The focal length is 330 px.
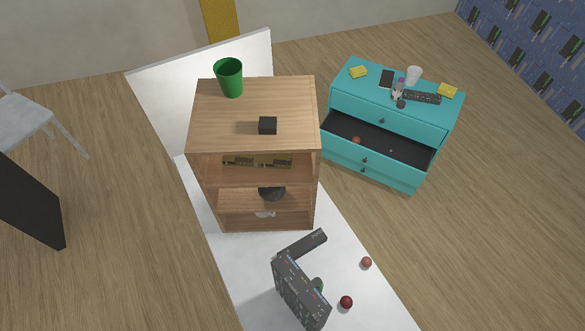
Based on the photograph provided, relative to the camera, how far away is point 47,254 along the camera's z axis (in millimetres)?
1981

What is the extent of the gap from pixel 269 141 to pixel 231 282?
0.584 meters

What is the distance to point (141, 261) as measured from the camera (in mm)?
1949

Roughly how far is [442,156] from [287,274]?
1.899m

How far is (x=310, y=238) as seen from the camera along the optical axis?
1186 mm

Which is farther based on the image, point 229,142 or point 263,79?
point 263,79

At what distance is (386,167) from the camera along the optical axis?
1838 mm

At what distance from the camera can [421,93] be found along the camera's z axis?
5.752 ft

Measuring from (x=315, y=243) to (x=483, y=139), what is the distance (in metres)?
1.912

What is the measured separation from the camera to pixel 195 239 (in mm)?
2023

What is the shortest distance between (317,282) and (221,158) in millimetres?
490

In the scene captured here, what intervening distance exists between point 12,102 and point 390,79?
7.716ft

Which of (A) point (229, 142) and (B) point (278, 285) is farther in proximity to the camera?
(B) point (278, 285)

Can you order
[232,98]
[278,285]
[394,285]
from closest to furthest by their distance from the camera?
[232,98] < [278,285] < [394,285]

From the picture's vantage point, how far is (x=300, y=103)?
90.5cm

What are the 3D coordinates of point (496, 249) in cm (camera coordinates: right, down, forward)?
(123.4, 51.2, 196.8)

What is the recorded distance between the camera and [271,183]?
3.134 ft

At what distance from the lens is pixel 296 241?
1.181m

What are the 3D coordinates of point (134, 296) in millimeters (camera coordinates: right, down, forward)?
(-892, 740, 1839)

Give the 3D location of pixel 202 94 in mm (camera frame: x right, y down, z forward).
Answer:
(-257, -204, 928)

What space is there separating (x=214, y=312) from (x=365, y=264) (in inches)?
41.32

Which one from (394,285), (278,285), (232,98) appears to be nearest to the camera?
(232,98)
